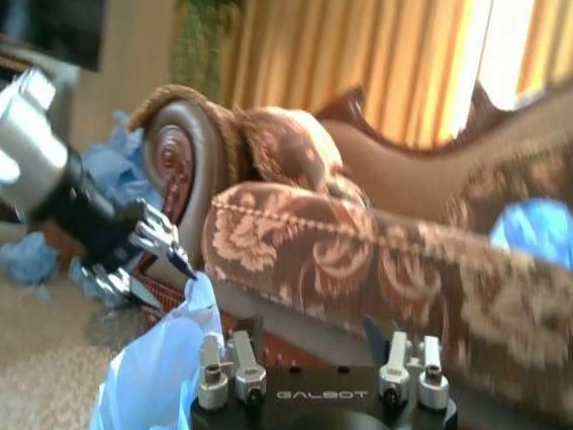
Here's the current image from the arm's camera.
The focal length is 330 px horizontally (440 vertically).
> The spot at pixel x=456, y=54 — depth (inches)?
79.2 in from the camera.
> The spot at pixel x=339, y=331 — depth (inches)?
31.1 in from the camera.
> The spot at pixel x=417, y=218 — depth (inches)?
57.0 in from the camera.
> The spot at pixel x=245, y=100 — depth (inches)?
105.2 in from the camera.
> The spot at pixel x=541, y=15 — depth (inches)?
73.9 in from the camera.
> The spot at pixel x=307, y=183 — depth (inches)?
40.8 in from the camera.
